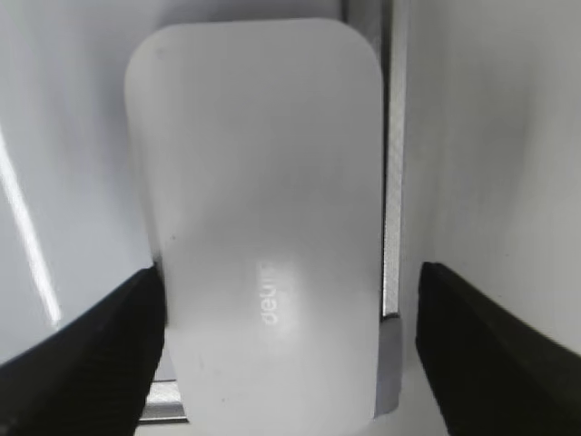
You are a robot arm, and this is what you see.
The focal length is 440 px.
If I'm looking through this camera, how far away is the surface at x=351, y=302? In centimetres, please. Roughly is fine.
12

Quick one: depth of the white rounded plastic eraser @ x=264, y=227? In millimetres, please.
112

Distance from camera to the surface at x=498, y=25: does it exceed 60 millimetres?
Yep.

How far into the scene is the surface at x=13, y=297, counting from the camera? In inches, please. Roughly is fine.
6

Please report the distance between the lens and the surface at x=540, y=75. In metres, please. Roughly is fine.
0.14

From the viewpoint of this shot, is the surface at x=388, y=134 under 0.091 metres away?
Nope.

